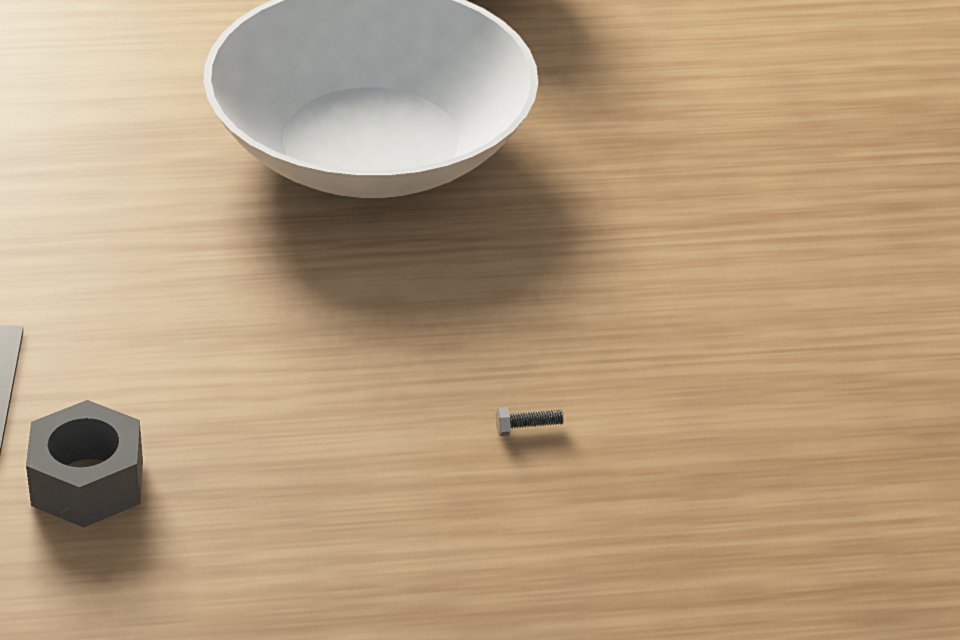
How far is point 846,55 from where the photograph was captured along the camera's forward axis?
1061 millimetres

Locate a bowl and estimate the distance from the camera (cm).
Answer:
(370, 91), 101.9 cm

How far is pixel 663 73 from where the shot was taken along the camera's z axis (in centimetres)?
104.5

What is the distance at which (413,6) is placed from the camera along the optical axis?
102.2 centimetres

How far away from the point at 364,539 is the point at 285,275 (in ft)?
0.485

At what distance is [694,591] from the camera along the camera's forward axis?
809 millimetres

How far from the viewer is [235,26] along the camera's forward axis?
99.4 centimetres

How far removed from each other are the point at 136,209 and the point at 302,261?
0.249 feet

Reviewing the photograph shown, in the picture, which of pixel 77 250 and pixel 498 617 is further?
pixel 77 250

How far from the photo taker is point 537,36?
106.3 centimetres

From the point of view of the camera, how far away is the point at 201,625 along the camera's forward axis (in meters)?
0.789

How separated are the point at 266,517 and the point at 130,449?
5.4cm

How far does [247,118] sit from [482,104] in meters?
0.101

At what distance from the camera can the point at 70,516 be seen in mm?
820

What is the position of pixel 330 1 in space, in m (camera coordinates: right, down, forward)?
(-0.065, -0.139, 1.020)

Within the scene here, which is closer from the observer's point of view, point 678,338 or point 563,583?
point 563,583

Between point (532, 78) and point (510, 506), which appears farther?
point (532, 78)

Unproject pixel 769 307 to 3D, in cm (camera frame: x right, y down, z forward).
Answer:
(11.5, -0.5, 92.5)
